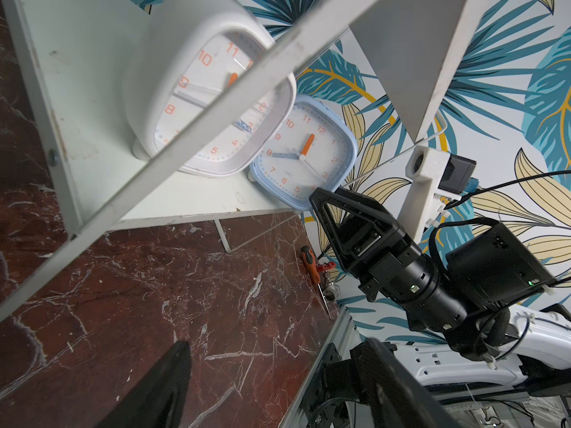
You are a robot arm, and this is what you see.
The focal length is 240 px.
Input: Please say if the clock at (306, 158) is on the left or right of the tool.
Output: right
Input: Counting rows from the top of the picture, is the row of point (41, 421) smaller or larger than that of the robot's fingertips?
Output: larger
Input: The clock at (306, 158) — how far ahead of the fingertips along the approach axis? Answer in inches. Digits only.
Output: 7
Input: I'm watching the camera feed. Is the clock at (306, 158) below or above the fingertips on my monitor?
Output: above
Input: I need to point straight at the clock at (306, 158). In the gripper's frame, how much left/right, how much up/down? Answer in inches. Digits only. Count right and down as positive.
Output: [1, -1]
